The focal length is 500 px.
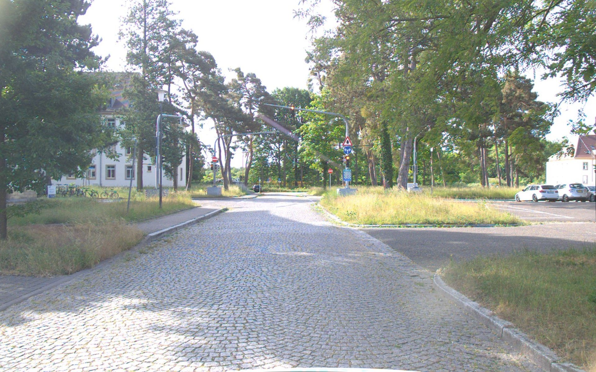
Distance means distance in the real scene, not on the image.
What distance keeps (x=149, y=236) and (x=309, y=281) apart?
23.8 feet

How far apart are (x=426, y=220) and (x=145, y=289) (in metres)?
13.5

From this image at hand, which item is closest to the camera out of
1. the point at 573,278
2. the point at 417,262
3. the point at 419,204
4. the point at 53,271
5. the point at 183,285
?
the point at 573,278

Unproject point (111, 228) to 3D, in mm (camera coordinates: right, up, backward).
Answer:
(-5213, -1178, -13678)

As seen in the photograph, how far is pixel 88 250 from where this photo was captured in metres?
9.90

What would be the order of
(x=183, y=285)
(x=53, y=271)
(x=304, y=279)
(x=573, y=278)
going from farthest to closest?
(x=53, y=271) > (x=304, y=279) > (x=183, y=285) > (x=573, y=278)

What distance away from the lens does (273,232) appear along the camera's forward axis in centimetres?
1559

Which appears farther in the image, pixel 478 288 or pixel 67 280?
pixel 67 280

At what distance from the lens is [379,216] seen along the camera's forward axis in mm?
19877

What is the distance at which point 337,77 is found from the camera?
9.87 m

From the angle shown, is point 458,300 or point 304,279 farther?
point 304,279

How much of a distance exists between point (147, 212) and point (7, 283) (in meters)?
12.5

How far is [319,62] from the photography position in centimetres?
1018

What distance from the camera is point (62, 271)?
9031 millimetres

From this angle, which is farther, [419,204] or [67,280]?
[419,204]

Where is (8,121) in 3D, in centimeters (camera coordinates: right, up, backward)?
(-631, 126, -1073)

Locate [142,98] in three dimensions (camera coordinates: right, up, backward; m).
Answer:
(-16.31, 8.21, -51.08)

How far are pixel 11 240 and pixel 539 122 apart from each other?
11.4m

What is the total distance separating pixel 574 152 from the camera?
28.7ft

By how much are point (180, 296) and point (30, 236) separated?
7.23m

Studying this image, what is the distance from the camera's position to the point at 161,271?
9.06m

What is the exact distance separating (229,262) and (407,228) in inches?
377

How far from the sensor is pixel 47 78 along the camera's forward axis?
39.8 feet
